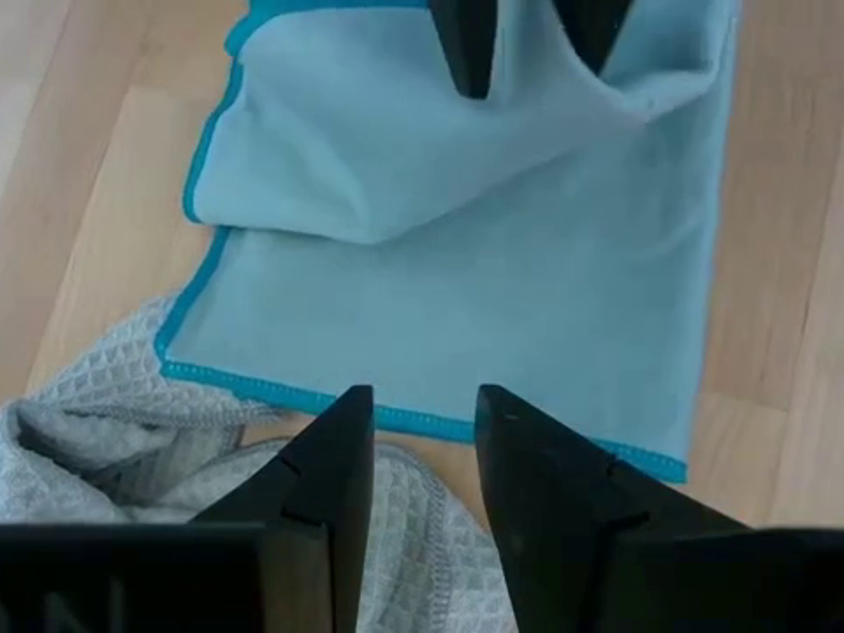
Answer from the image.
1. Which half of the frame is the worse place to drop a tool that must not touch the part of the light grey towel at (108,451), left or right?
left
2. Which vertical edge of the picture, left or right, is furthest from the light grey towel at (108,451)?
right
